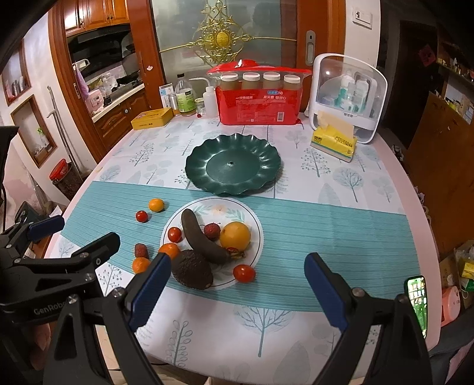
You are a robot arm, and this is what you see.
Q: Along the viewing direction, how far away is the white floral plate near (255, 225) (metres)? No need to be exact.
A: 0.35 metres or so.
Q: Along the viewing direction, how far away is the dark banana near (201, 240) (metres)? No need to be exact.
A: 0.30 metres or so.
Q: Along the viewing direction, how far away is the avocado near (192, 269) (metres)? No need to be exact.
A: 0.25 metres or so.
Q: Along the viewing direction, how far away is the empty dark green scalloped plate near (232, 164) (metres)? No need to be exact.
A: 0.46 metres or so.
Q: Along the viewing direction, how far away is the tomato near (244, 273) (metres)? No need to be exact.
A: 0.27 metres or so.
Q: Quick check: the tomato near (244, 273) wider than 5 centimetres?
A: No.
